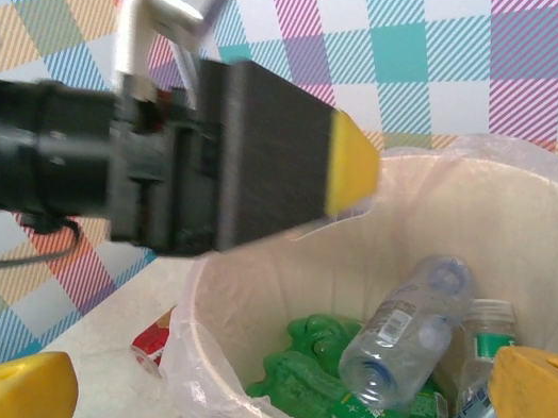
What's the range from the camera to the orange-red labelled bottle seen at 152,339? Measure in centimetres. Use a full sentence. The camera is separated from the orange-red labelled bottle seen at 152,339 by 59.9 centimetres.
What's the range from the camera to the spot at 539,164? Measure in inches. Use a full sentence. The range from the camera to the spot at 539,164 is 11.6 inches.
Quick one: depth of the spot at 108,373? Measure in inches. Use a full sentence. The range from the camera to the spot at 108,373 is 25.1 inches.
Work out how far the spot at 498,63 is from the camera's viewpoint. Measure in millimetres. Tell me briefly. The depth of the spot at 498,63 is 571 millimetres.
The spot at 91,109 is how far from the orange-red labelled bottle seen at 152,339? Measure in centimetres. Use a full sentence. The segment joining the orange-red labelled bottle seen at 152,339 and the spot at 91,109 has a length of 50.6 centimetres.
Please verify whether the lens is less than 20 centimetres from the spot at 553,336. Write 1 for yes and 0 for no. 0
